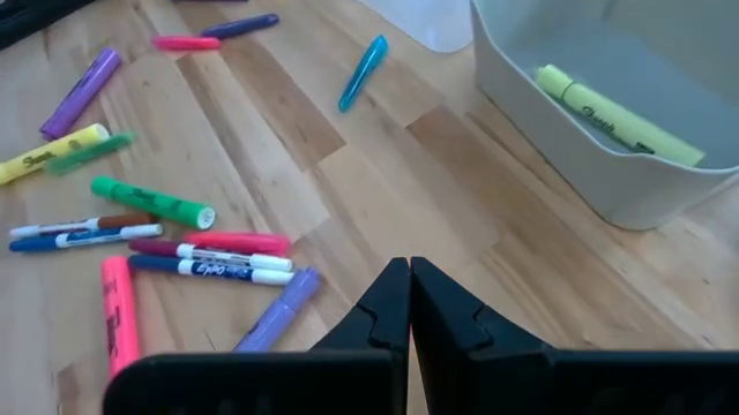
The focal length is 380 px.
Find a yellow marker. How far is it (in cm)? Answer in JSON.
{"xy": [618, 115], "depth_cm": 24.5}
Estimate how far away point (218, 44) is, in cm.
40.2
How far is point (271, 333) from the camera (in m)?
0.23
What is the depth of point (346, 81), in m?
0.34
